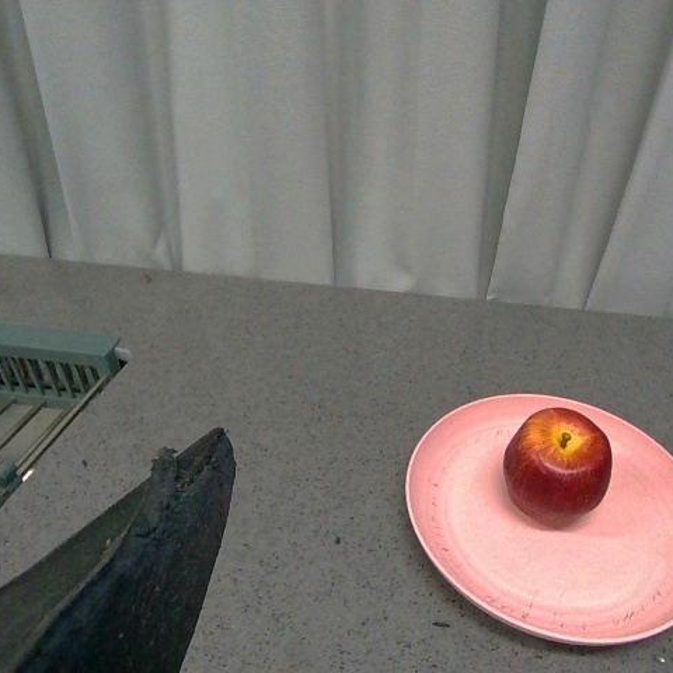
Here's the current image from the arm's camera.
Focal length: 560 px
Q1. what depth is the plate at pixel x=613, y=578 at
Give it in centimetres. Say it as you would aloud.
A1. thirty-nine centimetres

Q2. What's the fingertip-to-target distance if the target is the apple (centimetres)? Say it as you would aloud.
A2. thirty-one centimetres

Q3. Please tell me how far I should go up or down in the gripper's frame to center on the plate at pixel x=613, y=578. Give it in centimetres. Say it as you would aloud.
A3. down: twenty-seven centimetres

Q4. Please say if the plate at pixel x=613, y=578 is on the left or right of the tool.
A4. right

